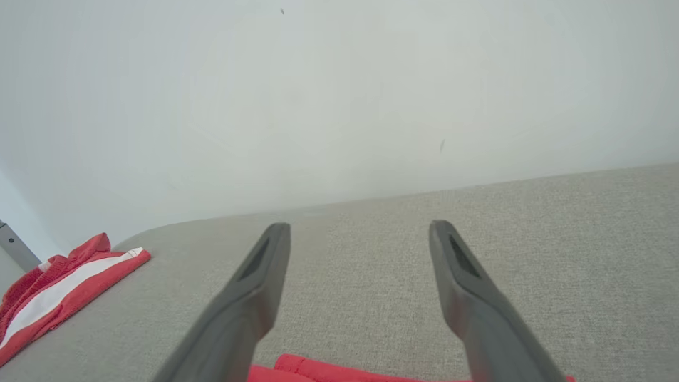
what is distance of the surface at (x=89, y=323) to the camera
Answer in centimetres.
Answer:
39 centimetres
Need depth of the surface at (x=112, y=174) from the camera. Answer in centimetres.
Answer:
82 centimetres
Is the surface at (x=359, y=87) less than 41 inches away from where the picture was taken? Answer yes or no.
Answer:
yes
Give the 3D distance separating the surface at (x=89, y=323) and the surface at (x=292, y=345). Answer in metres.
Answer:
0.27 metres
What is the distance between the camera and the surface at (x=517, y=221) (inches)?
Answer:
12 inches
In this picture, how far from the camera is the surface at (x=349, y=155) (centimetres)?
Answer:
59 centimetres
